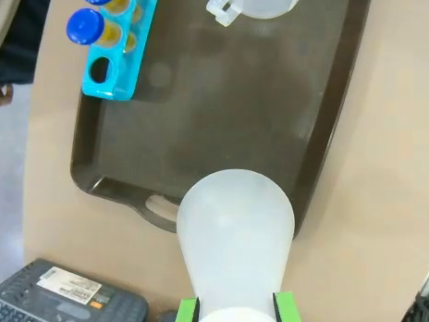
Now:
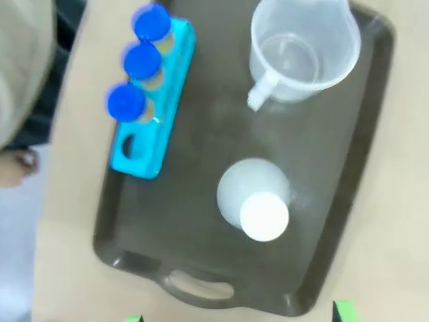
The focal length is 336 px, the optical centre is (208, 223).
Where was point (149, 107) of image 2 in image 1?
[109, 29]
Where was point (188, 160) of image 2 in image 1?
[162, 82]
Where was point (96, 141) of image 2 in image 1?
[74, 71]
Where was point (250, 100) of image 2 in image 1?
[209, 11]
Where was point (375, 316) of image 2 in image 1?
[370, 251]
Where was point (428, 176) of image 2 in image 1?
[426, 100]
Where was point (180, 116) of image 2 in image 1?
[153, 38]
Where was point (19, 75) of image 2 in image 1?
[1, 18]
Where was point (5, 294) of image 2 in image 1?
[20, 241]
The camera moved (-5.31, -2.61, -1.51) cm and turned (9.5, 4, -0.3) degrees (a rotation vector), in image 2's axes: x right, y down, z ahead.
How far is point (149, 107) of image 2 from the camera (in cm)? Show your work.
Match in image 1: (109, 29)
Lens distortion: too large to triangulate
Depth by eye ≈ 31.5 cm
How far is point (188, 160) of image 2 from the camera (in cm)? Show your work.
Match in image 1: (162, 82)
Lens distortion: too large to triangulate
Depth by eye ≈ 39.0 cm
